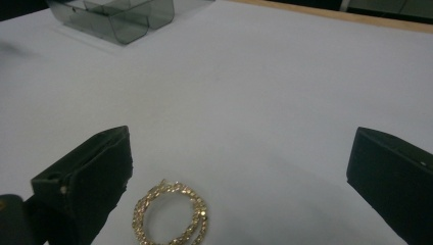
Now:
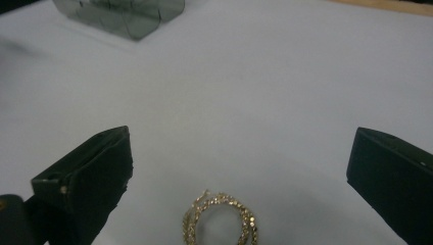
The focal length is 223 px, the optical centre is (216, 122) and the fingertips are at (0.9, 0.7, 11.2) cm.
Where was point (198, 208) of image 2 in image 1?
[150, 194]
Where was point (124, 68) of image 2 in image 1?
[107, 69]
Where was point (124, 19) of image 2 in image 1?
[112, 26]
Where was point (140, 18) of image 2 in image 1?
[129, 26]
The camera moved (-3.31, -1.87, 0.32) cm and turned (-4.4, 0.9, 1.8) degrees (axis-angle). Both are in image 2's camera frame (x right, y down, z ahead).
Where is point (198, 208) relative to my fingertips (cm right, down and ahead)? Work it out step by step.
Match in image 1: (150, 194)
Lens distortion: small
Corrected for the turn = (150, 194) rotated by (4.4, -0.9, -1.8) degrees = (150, 178)
Parallax in x = 150 - 198 = -48 px
Pixels from centre = 150 - 216 = -66 px
Depth = (focal length * move right - pixels from centre * move ahead) / parallax = (223 * (-3.31) - (-66) * 0.32) / (-48) = (-738.13 - (-21.12)) / (-48) = -717.01 / (-48) = 14.9 cm
Right of the camera = (x - centre x) * depth / focal length = (198 - 216) * 14.9 / 223 = -1.2 cm
Down from the camera = (y - centre y) * depth / focal length = (208 - 122) * 14.9 / 223 = 5.7 cm
From the fingertips = (right, down, depth) - fingertips = (-1.2, 5.7, 14.9) - (0.9, 0.7, 11.2) = (-2.1, 5.0, 3.7) cm
Between the fingers? no
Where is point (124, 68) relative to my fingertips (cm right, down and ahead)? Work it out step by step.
Match in image 1: (107, 69)
Lens distortion: small
Corrected for the turn = (107, 69) rotated by (4.4, -0.9, -1.8) degrees = (98, 54)
Parallax in x = 98 - 124 = -26 px
Pixels from centre = 98 - 216 = -118 px
Depth = (focal length * move right - pixels from centre * move ahead) / parallax = (223 * (-3.31) - (-118) * 0.32) / (-26) = (-738.13 - (-37.76)) / (-26) = -700.37 / (-26) = 26.9 cm
Right of the camera = (x - centre x) * depth / focal length = (124 - 216) * 26.9 / 223 = -11.1 cm
Down from the camera = (y - centre y) * depth / focal length = (68 - 122) * 26.9 / 223 = -6.5 cm
From the fingertips = (right, down, depth) - fingertips = (-11.1, -6.5, 26.9) - (0.9, 0.7, 11.2) = (-12.0, -7.2, 15.7) cm
Between the fingers? no
